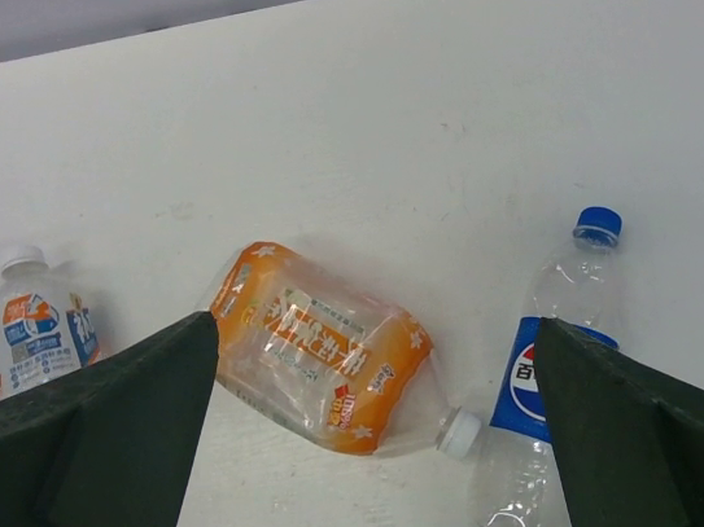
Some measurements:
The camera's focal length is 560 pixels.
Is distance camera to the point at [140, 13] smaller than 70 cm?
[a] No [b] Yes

b

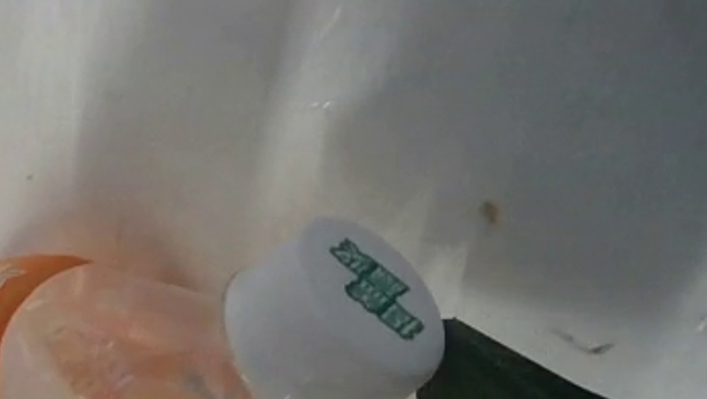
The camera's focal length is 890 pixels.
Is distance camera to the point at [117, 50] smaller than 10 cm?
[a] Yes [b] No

b

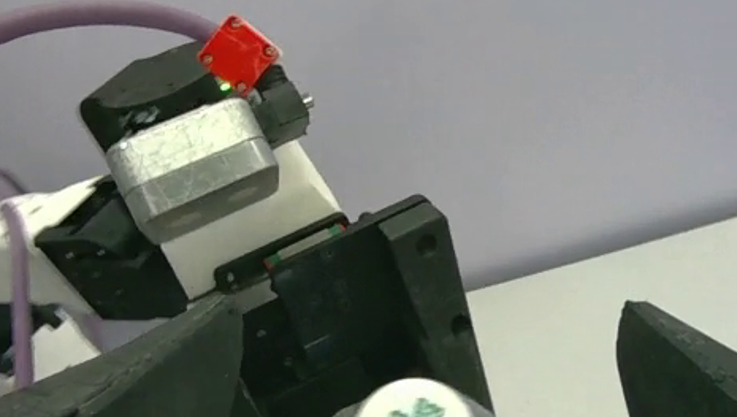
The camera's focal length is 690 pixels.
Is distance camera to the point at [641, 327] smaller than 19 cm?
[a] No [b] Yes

b

